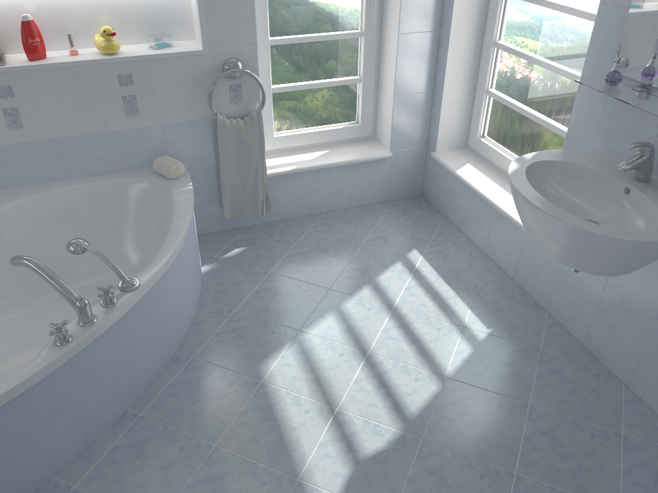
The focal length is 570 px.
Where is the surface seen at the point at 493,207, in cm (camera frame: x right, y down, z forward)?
(84, -20, 292)

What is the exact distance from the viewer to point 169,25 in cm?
275

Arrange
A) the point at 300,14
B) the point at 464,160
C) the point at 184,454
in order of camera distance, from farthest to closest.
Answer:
the point at 464,160
the point at 300,14
the point at 184,454

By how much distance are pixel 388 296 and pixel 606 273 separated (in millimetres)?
1125

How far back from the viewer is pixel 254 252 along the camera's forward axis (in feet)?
10.0

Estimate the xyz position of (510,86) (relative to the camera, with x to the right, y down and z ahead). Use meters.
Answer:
(0.94, -0.82, 2.94)

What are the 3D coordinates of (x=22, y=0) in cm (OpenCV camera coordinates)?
(-134, -108, 249)

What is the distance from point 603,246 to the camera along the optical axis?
169 cm

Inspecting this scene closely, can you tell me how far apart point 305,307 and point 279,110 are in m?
1.18

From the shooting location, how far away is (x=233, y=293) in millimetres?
2770

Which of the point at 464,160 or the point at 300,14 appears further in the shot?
the point at 464,160

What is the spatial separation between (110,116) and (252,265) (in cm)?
99

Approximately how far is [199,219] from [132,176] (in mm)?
460

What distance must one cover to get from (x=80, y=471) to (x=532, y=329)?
191cm

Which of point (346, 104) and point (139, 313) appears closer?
point (139, 313)

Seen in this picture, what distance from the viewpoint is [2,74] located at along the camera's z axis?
2.44 meters

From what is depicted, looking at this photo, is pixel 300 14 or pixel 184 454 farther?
pixel 300 14

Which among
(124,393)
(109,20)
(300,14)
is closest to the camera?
(124,393)

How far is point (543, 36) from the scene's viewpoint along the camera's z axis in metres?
2.64

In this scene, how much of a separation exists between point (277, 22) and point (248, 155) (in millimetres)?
699

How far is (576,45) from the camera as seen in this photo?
247cm

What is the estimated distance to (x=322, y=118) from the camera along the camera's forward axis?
10.9ft

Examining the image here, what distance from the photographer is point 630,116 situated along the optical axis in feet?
6.66
